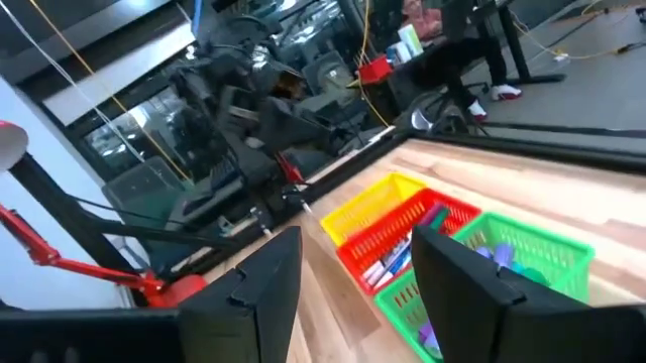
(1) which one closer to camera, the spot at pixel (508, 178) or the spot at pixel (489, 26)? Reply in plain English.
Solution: It's the spot at pixel (508, 178).
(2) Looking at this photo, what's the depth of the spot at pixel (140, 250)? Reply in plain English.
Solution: The camera is 237 centimetres from the spot at pixel (140, 250).
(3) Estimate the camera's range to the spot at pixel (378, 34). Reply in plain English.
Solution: Roughly 342 centimetres from the viewpoint.
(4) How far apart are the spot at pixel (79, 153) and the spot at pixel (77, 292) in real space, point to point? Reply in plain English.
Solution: Approximately 152 centimetres.
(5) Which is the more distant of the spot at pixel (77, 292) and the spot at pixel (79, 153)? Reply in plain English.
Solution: The farther one is the spot at pixel (79, 153).
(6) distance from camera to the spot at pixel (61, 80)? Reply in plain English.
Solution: Around 321 centimetres.
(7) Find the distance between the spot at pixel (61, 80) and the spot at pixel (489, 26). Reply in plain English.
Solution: Looks like 425 centimetres.
